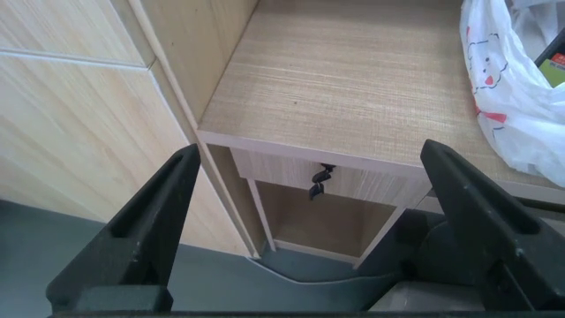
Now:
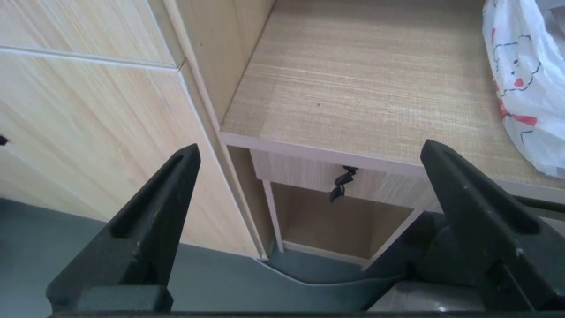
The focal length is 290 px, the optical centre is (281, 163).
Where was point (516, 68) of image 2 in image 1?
[487, 66]
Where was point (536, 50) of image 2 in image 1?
[503, 49]
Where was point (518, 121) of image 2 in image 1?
[489, 118]
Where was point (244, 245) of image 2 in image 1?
[235, 243]
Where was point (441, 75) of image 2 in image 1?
[419, 73]
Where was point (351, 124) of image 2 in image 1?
[327, 121]
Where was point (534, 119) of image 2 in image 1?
[504, 116]
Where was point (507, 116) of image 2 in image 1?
[480, 113]
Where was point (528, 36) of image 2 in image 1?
[496, 34]
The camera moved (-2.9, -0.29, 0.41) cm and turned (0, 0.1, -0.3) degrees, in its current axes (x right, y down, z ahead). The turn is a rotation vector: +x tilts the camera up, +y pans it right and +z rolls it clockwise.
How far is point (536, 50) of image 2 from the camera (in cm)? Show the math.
Match in image 1: (503, 49)
Lens distortion: small
Corrected for the turn = (503, 49) rotated by (0, -0.1, 0.3) degrees = (503, 50)
Disparity in x = 503 − 536 = -33 px
Pixels from centre = 503 − 281 = 222 px
Depth = (focal length × move right − pixels from centre × move ahead) ÷ disparity = (290 × (-2.9) − 222 × 0.41) ÷ (-33) = (-841 − 91.02) ÷ (-33) = -932.02 ÷ (-33) = 28.2 cm
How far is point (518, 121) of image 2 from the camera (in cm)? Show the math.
Match in image 1: (489, 118)
Lens distortion: small
Corrected for the turn = (489, 118) rotated by (0, -0.1, 0.3) degrees = (488, 119)
Disparity in x = 488 − 518 = -30 px
Pixels from centre = 488 − 281 = 207 px
Depth = (focal length × move right − pixels from centre × move ahead) ÷ disparity = (290 × (-2.9) − 207 × 0.41) ÷ (-30) = (-841 − 84.87) ÷ (-30) = -925.87 ÷ (-30) = 30.9 cm
